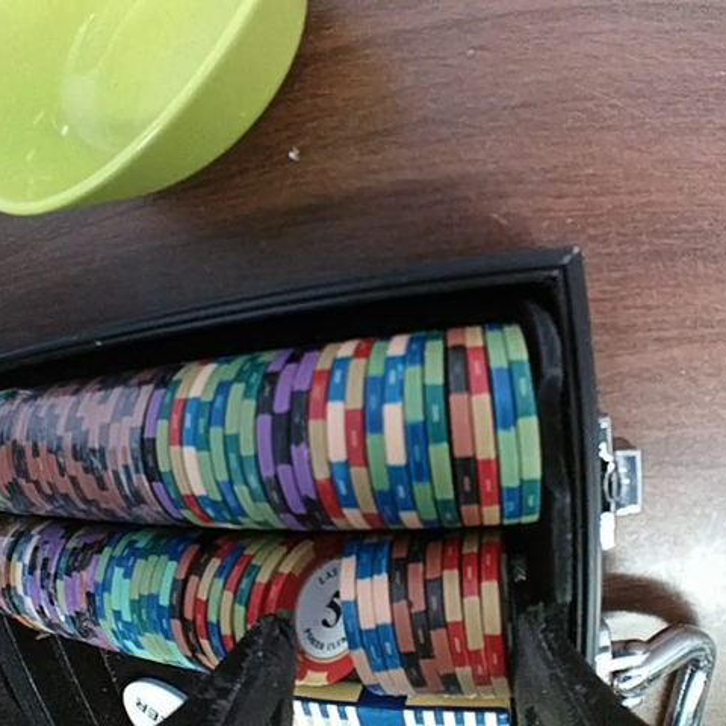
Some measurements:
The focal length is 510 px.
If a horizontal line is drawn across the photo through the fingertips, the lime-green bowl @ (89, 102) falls above it.
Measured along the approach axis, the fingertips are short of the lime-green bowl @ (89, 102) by 8.9cm.
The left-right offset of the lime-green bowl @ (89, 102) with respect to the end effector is 10.3cm to the left.
